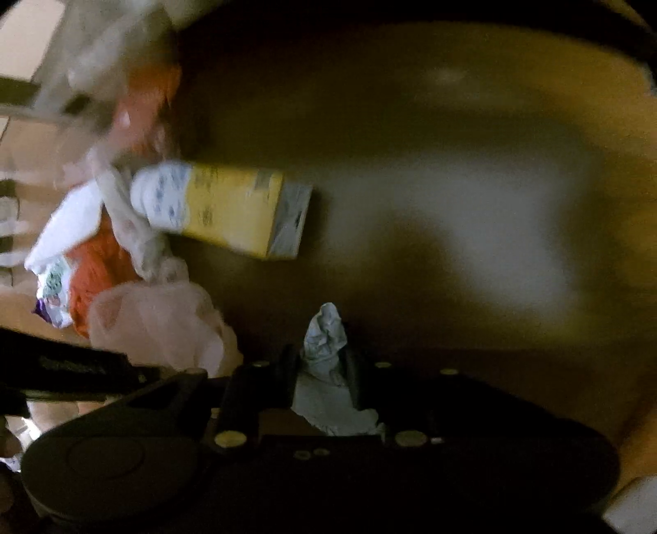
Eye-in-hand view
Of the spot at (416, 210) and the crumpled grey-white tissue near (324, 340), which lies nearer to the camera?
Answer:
The crumpled grey-white tissue near (324, 340) is nearer the lens.
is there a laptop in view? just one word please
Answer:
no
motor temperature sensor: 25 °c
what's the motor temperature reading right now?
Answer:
the motor temperature is 25 °c.
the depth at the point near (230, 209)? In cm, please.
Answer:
Somewhere near 15.0 cm.
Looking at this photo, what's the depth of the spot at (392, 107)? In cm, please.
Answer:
The camera is 17.0 cm from the spot at (392, 107).
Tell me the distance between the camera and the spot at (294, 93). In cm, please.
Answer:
The camera is 19.1 cm from the spot at (294, 93).
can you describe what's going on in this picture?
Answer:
a black gripper is at the bottom of the view, with a crumpled pale piece of tissue or cloth between its jaws. a yellow and white tube with a grey end lies on a shiny brown surface, and to the left there's a pile of crumpled plastic, wrappers and something orange.
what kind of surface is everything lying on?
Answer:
it's a smooth, shiny brown surface that looks like a wooden tabletop.
